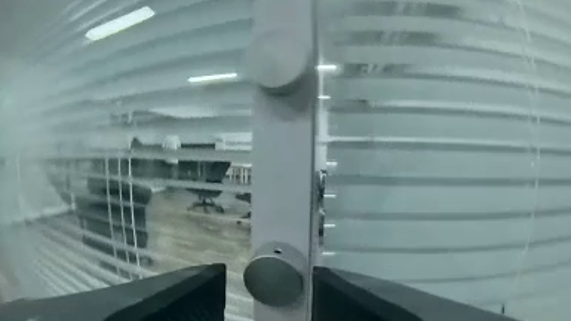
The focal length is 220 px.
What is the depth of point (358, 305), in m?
0.061
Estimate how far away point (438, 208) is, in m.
0.125
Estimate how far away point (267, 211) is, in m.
0.115
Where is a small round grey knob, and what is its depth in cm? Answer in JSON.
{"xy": [275, 280], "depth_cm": 10.5}
